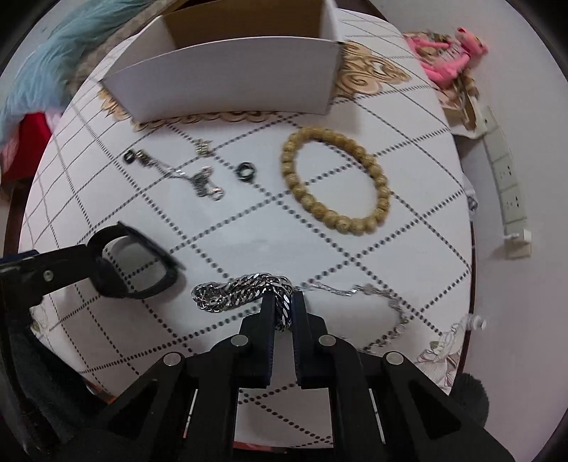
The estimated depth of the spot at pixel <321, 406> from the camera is one hundred twenty-one millimetres.
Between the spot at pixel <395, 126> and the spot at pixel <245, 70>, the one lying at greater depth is the spot at pixel <395, 126>.
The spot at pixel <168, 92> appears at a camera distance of one hundred thirty-three millimetres.
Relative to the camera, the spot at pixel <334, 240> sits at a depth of one hundred forty millimetres.
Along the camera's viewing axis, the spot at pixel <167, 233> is one hundred forty-four millimetres out.
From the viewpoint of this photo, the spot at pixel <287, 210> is one hundred forty-four millimetres away.
